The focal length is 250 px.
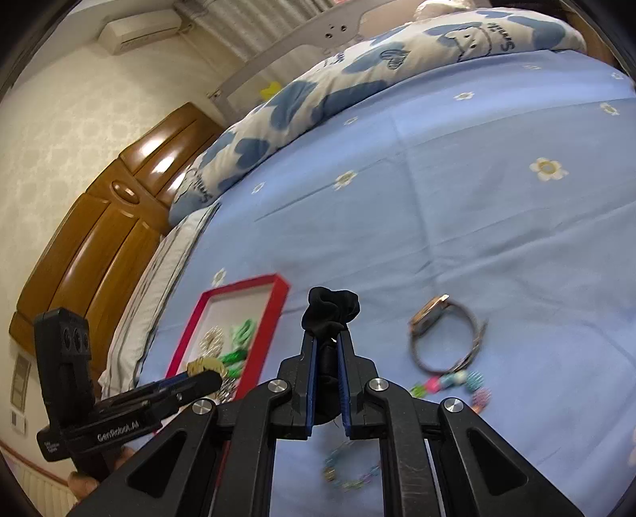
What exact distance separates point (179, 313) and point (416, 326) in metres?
0.54

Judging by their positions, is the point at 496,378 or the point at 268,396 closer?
the point at 268,396

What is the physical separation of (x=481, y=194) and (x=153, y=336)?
2.560 ft

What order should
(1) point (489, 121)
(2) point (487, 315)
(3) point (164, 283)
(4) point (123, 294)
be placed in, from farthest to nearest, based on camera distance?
1. (4) point (123, 294)
2. (3) point (164, 283)
3. (1) point (489, 121)
4. (2) point (487, 315)

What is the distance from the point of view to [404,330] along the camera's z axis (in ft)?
0.65

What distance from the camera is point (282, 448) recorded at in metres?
0.18

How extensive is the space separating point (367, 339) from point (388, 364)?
35 millimetres

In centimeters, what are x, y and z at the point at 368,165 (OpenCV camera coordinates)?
(8.8, -16.6, 40.9)

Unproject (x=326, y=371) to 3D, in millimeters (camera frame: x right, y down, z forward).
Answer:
(4, 57, 115)

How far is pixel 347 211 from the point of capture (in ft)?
1.19

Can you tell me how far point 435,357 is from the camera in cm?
16.8

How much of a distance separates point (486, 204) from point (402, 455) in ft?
0.86

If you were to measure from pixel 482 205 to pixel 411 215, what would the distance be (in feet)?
0.29

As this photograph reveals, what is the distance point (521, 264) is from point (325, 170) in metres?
0.41

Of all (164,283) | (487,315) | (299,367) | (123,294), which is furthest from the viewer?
(123,294)

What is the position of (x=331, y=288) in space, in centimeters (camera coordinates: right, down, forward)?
(1.5, 3.5, 28.5)

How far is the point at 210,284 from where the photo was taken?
0.50m

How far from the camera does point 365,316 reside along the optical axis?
0.764 ft

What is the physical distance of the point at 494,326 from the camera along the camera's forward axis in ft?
0.49

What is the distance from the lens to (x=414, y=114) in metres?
0.44

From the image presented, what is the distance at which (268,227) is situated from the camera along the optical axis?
486 millimetres

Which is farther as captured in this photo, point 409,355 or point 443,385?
point 409,355

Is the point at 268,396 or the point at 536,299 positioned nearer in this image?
the point at 268,396
